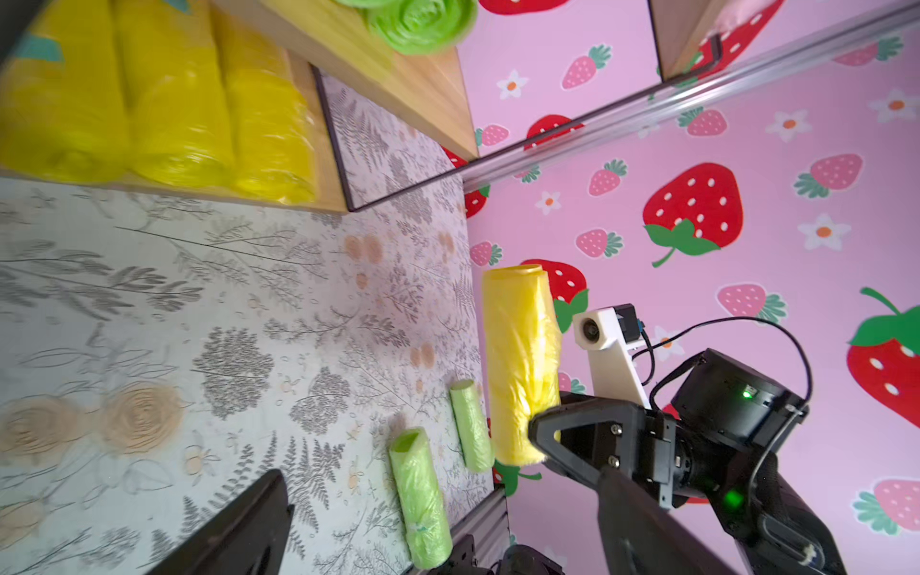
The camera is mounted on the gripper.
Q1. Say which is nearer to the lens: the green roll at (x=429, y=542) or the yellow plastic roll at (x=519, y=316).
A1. the yellow plastic roll

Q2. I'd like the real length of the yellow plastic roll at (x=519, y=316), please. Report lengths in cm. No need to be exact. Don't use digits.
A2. thirteen centimetres

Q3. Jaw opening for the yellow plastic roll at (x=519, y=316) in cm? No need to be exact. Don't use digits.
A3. five centimetres

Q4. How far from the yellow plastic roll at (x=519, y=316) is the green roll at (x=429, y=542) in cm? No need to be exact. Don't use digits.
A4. twenty-nine centimetres

